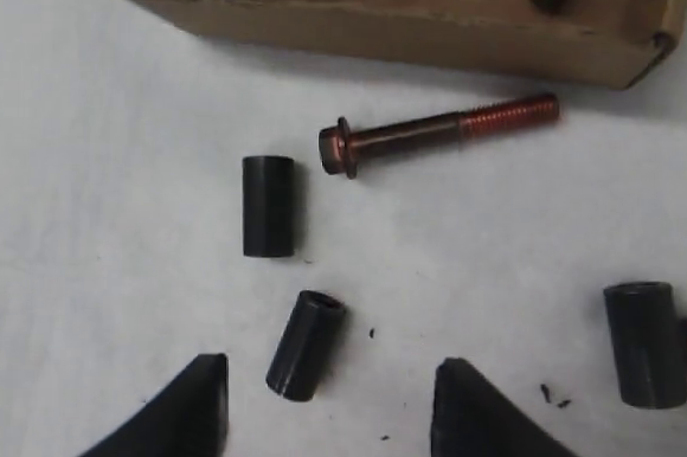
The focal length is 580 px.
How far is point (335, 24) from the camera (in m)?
0.161
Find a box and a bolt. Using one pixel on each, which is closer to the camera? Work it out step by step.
Box: pixel (616, 32), depth ≈ 13.5 cm
Bolt: pixel (345, 148), depth ≈ 18.5 cm
Depths: 13.5 < 18.5
Answer: box
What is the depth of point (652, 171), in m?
0.177
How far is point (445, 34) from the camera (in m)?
0.151
